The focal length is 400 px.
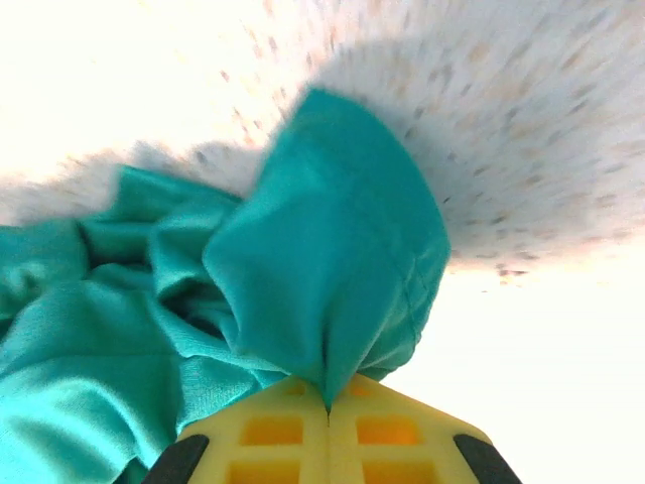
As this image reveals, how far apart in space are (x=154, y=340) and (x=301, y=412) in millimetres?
69

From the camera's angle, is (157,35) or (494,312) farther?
(157,35)

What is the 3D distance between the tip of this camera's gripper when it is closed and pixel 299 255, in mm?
34

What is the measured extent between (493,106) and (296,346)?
0.076m

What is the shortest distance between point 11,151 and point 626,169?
246 mm

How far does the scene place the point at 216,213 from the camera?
132 millimetres

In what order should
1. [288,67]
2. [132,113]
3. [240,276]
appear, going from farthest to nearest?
[132,113]
[288,67]
[240,276]

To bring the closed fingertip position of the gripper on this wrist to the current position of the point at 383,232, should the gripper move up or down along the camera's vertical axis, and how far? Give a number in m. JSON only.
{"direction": "up", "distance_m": 0.038}

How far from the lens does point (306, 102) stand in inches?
4.67

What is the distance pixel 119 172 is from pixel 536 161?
0.148 meters

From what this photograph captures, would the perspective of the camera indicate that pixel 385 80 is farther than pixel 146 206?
No

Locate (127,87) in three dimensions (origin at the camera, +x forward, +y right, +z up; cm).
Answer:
(14.9, -7.5, 6.1)

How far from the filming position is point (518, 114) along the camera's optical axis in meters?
0.097

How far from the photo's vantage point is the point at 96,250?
15.8cm

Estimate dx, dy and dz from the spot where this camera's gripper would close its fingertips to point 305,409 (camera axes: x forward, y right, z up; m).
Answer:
(-0.021, -0.005, 0.005)

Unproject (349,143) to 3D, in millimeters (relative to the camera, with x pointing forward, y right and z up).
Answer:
(108, 7, 28)

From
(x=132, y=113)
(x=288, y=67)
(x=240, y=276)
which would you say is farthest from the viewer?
(x=132, y=113)

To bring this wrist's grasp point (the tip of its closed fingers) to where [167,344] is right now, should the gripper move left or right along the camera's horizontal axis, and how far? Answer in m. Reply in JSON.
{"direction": "left", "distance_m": 0.049}

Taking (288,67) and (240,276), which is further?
(288,67)

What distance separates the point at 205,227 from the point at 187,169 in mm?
28

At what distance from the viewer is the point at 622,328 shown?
0.098 metres

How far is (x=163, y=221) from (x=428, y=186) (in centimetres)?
9.1

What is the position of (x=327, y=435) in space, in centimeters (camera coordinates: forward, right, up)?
(6.3, 0.0, -3.0)

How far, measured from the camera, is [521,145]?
9.8 centimetres

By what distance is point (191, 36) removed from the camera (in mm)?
132

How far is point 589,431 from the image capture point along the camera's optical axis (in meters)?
0.107

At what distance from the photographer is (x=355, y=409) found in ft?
0.234
